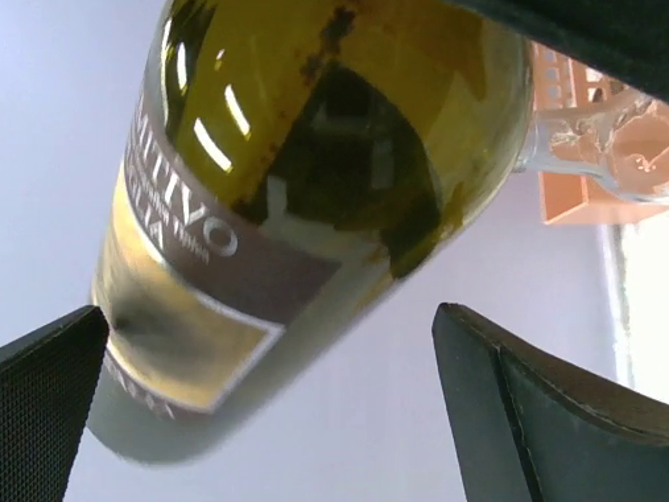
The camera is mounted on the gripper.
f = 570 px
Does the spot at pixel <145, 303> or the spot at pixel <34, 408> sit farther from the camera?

the spot at pixel <145, 303>

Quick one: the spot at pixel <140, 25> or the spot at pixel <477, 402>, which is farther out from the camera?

the spot at pixel <140, 25>

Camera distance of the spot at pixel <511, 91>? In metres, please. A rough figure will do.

approximately 0.09 m

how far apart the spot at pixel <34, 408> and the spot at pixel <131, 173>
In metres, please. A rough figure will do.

approximately 0.05 m

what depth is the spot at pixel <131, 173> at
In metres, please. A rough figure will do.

approximately 0.11 m

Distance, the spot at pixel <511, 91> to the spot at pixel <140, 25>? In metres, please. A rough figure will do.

approximately 0.64 m

